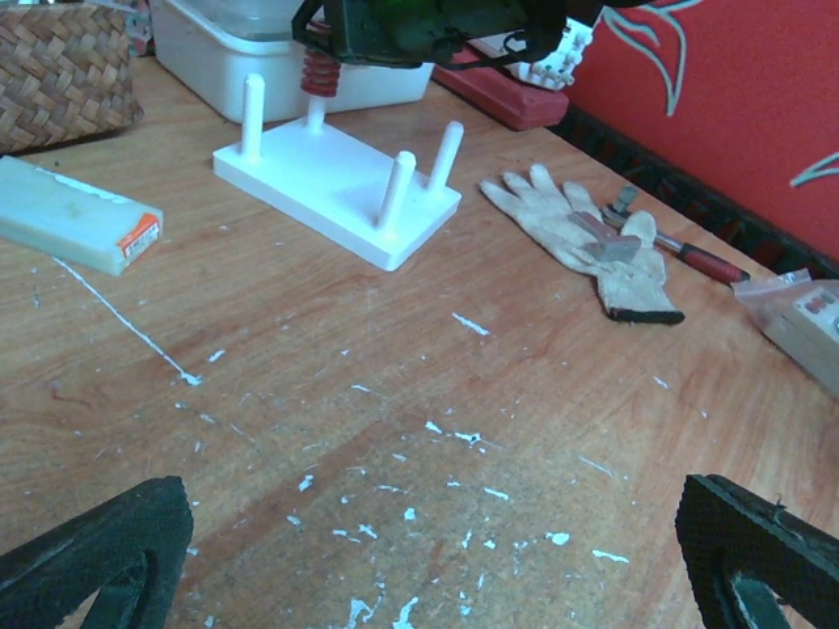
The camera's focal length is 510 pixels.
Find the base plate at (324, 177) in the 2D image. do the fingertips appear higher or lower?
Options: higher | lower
lower
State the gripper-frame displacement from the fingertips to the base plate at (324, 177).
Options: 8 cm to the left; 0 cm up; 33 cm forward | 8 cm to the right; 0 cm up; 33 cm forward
8 cm to the left; 0 cm up; 33 cm forward
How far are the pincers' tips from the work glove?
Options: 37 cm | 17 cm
37 cm
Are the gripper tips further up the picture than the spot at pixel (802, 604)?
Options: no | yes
yes
